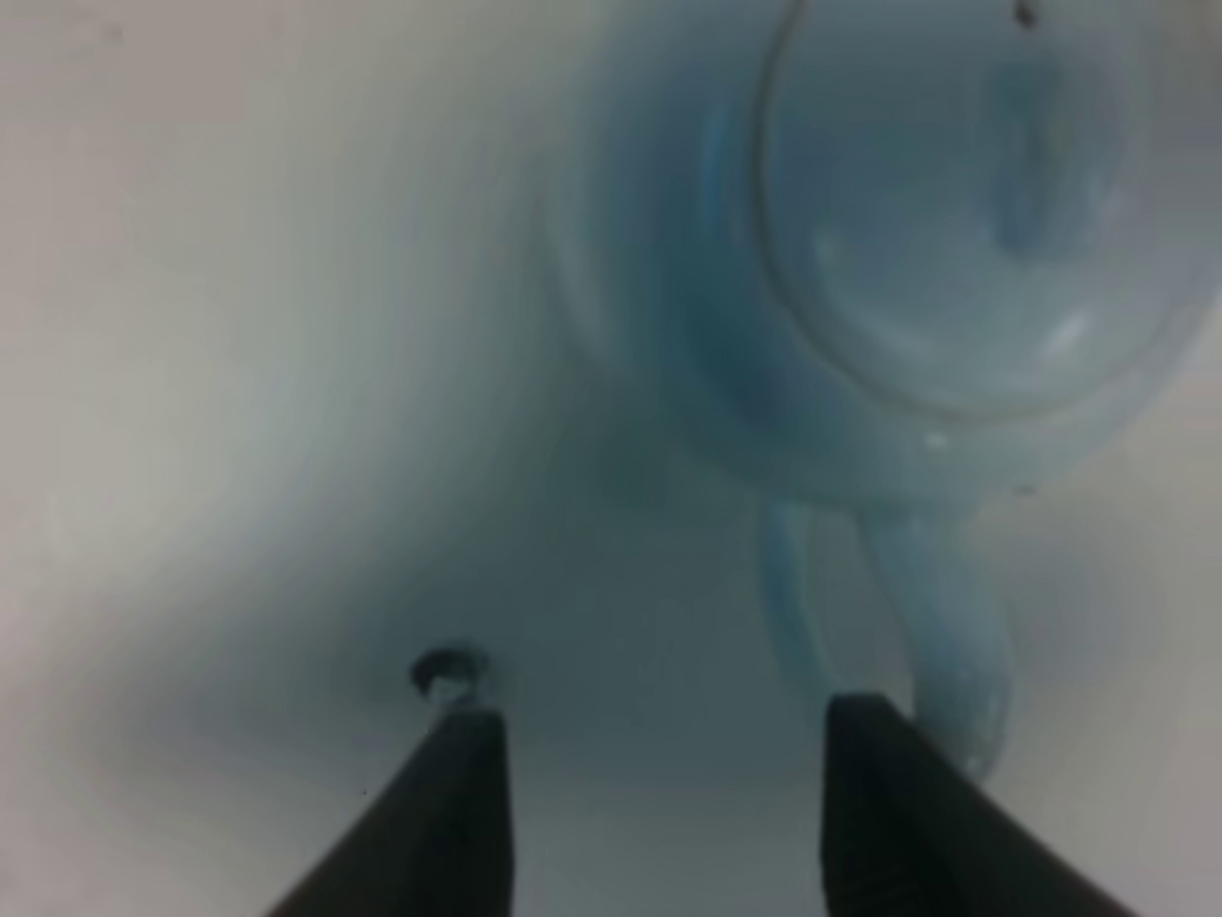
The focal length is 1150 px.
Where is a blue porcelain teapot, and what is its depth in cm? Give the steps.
Location: (917, 287)
Edge pixels: (559, 148), (1128, 419)
Apparent span = √((1128 − 559)² + (419 − 148)²) = 630 px
True span ≈ 10.4 cm
Depth = focal length × true span / apparent span = 1150 × 10.4 / 630 = 19.0 cm
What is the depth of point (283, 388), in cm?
16.0
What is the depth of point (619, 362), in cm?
17.2
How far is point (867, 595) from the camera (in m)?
0.186
